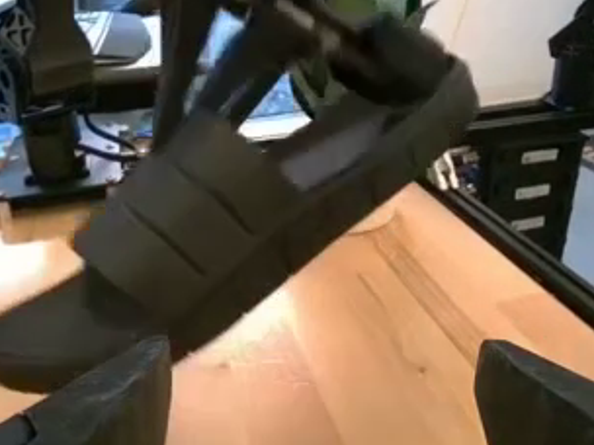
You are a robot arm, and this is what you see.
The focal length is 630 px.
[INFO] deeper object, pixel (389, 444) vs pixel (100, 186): pixel (100, 186)
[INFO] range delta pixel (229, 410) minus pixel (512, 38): -2816 millimeters
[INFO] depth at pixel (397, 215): 581 millimeters
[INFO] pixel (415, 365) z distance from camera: 386 millimeters
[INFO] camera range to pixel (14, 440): 66 millimeters
